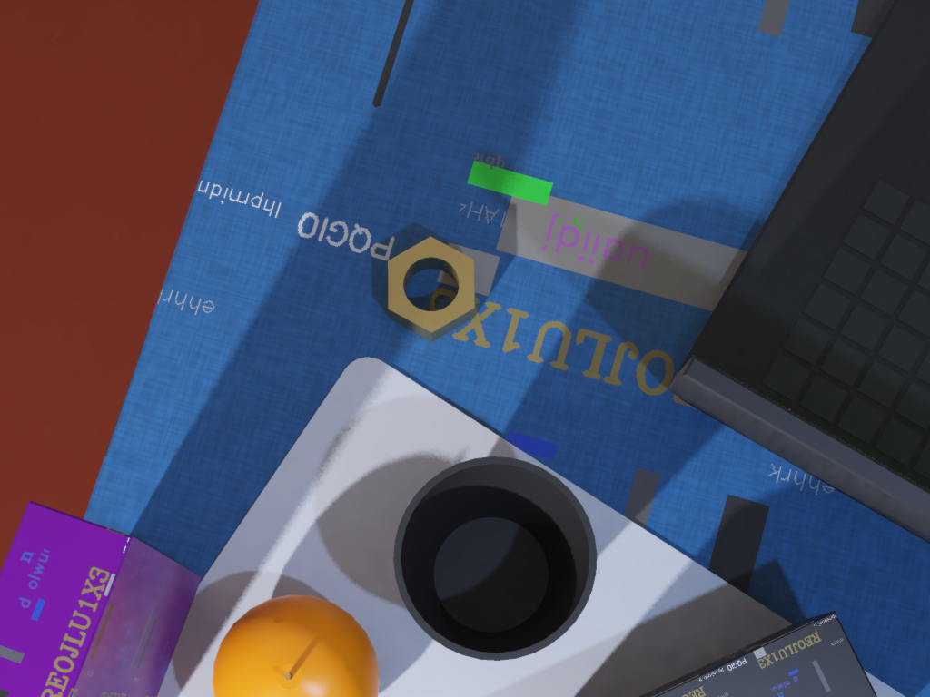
(1) Determine the distance from the cup near column 495, row 558 to the point at column 472, row 180. Use m. A rough figure will do. Digits only.
Solution: 0.18
(2) depth from camera for the point at column 561, row 662
Use m. A rough figure will do. Digits only.
Solution: 0.78
(3) From the camera's point of view, is the nut near column 420, row 261 more than 0.34 m away? Answer yes or no.
Solution: yes
(4) For this image, determine the depth of the cup near column 495, row 558. Use m. A rough figure will do. Digits only.
Solution: 0.79
(5) Say the depth of the point at column 384, row 363. Use m. A rough figure will do. Digits only.
Solution: 0.81
(6) Measure the straight-line distance from the nut near column 420, row 261 to the point at column 853, row 390. Use m. A rough figure will do. Digits only.
Solution: 0.20
(7) Determine the distance from the point at column 561, row 662 to the point at column 721, row 344. Use m. A rough figure will do. Digits only.
Solution: 0.16
(8) I'd like the distance from the camera to the point at column 906, row 434. Use m. A rough figure will do. Digits only.
Solution: 0.79
